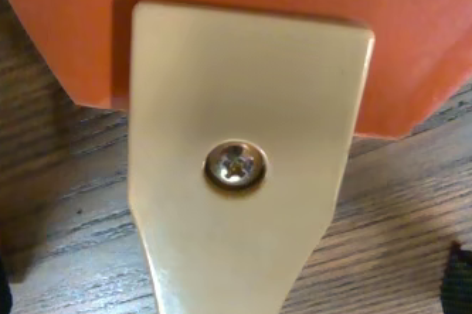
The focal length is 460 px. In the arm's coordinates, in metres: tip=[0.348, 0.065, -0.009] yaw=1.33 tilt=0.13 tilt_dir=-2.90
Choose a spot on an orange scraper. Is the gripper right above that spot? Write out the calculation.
Orange scraper: at (267, 0)
Going straight down, the gripper lands at: (224, 278)
Gap right in the picture ~ 0.007 m
Gap up in the picture ~ 0.057 m
Picture right, in the arm's axes = (cos(yaw), sin(yaw)) = (cos(1.33), sin(1.33)) = (0.238, 0.971)
Picture up, in the arm's axes = (-sin(yaw), cos(yaw)) = (-0.971, 0.238)
Move = gap right * picture right + gap up * picture up = 0.007 * (0.238, 0.971) + 0.057 * (-0.971, 0.238) = (-0.054, 0.020) m
Goal = tip + move = (0.348, 0.065) + (-0.054, 0.020) = (0.294, 0.085) m
Length of the move = sqrt((-0.054)**2 + 0.020**2) = 0.058 m
Lined up (within 0.02 m)? 0.058 >= 0.02, so no
